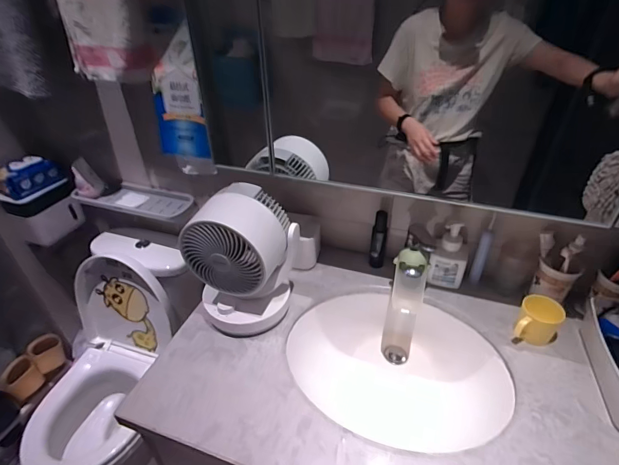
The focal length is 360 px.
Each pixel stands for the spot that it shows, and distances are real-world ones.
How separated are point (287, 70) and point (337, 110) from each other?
19.62 inches

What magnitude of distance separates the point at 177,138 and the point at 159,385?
1.887ft

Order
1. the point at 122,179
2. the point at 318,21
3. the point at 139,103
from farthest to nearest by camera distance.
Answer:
the point at 318,21, the point at 122,179, the point at 139,103

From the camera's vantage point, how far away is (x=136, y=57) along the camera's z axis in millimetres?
843

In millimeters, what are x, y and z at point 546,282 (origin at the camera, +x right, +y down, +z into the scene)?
(539, 113, 828)

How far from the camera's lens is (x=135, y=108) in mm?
1069

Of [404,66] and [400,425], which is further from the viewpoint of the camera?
[404,66]

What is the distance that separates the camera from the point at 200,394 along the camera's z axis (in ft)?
2.324

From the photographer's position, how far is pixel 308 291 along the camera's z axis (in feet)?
3.033

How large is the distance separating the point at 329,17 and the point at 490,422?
1.856 m

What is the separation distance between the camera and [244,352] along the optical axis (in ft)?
2.577

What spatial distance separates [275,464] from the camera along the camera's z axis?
60.0 cm

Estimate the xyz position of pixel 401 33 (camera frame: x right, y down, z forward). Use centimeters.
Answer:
(31.4, -67.9, 124.6)

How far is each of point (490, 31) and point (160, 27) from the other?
106.7 centimetres

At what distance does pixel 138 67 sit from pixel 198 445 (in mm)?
821

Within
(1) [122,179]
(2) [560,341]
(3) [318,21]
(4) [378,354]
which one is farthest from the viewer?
(3) [318,21]

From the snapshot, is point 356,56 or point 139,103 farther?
point 356,56

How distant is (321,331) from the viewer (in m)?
0.918

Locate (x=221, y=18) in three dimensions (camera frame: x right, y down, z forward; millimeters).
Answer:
(-450, -1097, 1872)

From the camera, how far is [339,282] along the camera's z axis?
3.172 feet

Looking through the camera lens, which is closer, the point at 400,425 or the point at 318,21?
the point at 400,425

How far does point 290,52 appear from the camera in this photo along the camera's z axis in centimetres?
221.3

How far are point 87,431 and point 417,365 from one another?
3.741ft
